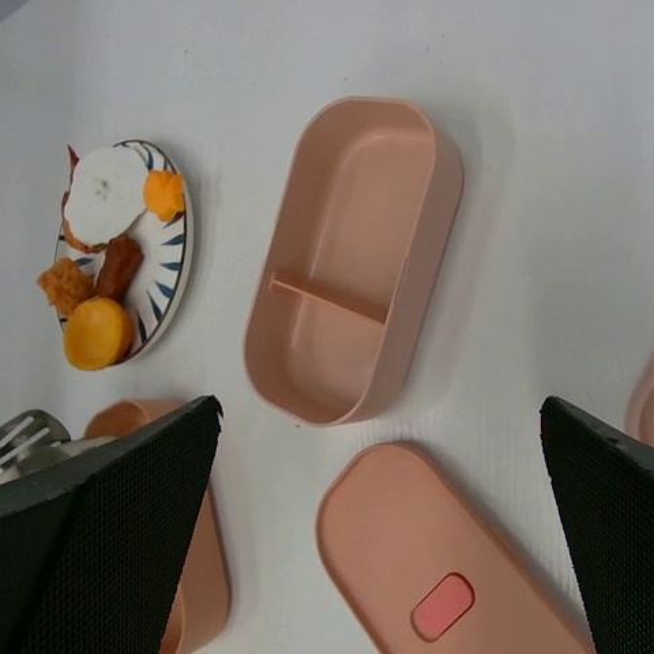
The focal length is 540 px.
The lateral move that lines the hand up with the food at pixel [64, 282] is 0.288 m left.
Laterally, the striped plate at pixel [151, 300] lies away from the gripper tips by 0.196 m left.
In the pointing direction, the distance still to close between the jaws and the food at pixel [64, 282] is 0.261 m.
